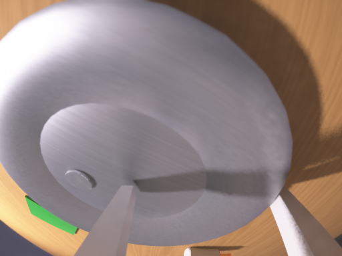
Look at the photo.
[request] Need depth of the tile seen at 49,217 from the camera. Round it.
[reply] 16 cm
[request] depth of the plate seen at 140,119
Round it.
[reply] 7 cm
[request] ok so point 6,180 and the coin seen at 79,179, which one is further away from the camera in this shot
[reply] point 6,180
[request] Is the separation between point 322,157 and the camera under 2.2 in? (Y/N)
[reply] N
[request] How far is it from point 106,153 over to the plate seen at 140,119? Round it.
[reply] 3 cm
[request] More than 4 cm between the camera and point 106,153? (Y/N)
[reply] Y
